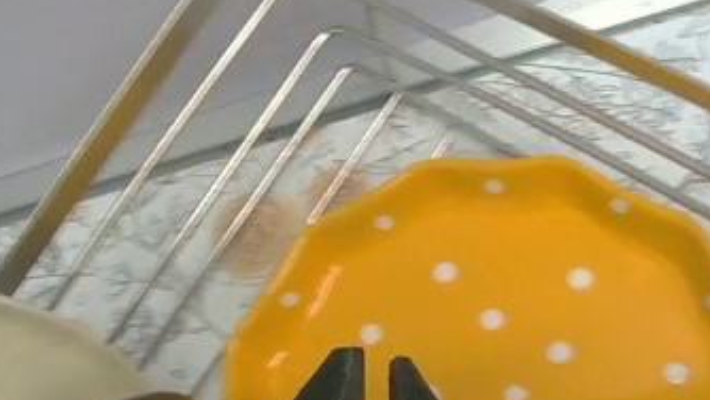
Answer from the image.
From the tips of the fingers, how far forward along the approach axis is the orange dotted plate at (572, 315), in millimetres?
Something like 93 millimetres.
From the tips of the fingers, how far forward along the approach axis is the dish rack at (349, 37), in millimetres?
Something like 216 millimetres.
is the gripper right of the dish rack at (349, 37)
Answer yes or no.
Yes
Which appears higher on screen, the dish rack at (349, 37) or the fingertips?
The dish rack at (349, 37) is higher in the shot.
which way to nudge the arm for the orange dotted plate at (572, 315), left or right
Right, I think.
